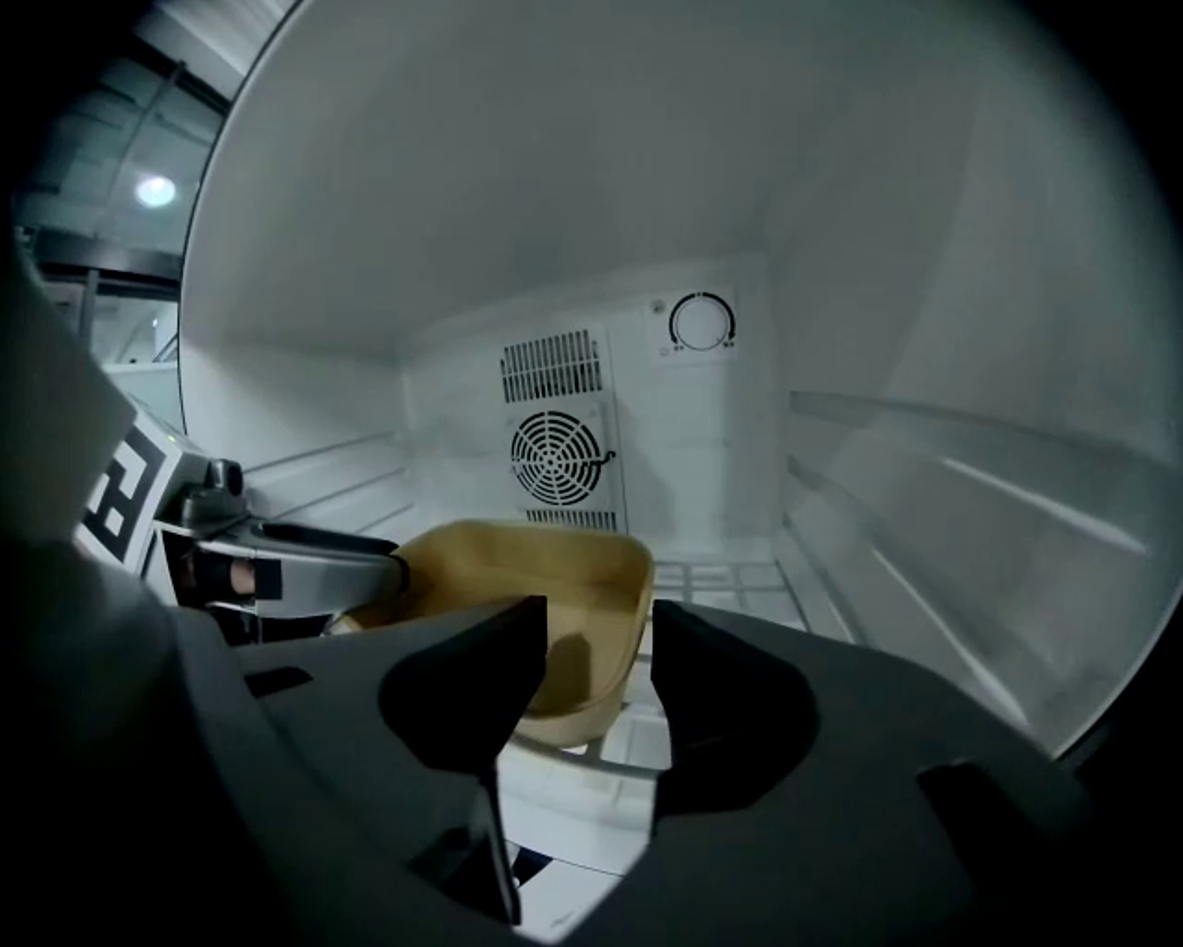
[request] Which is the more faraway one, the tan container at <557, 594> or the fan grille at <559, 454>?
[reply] The fan grille
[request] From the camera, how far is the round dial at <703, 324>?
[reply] 6.9 in
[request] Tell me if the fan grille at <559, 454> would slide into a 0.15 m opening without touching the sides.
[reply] Yes
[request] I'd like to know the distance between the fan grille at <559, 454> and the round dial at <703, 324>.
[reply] 5.7 in
